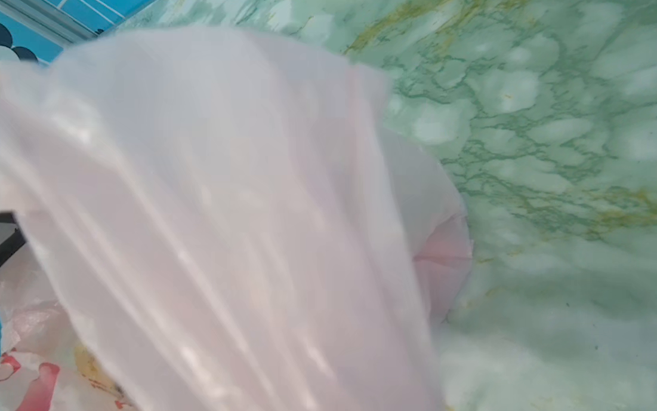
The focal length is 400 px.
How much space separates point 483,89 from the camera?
8.95 inches

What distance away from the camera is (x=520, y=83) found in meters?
0.218

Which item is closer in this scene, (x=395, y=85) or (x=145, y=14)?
(x=395, y=85)

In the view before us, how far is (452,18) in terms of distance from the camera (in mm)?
251

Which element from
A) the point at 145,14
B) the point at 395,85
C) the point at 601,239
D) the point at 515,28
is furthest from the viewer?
the point at 145,14

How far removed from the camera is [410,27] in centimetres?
26.5

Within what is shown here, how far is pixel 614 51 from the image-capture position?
20.0 cm

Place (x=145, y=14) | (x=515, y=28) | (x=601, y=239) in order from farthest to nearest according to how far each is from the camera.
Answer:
1. (x=145, y=14)
2. (x=515, y=28)
3. (x=601, y=239)

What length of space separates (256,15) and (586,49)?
26.1 centimetres

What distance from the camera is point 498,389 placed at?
182 millimetres

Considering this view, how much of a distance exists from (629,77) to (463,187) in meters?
0.076

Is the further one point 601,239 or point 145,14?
point 145,14

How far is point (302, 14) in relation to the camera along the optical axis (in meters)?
0.329

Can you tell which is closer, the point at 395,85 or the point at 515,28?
the point at 515,28

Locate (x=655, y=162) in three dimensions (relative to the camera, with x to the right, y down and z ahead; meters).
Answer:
(0.127, -0.015, 0.180)

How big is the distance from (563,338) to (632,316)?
0.078ft

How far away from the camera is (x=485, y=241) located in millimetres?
203

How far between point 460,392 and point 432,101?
0.143m

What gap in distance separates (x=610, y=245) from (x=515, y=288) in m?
0.038

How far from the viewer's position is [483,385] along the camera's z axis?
185 millimetres

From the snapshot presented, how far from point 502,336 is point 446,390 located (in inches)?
1.33

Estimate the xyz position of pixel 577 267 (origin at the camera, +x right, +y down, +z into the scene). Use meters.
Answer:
(0.101, 0.025, 0.181)

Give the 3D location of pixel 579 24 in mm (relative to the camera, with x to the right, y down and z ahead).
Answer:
(116, -80, 212)
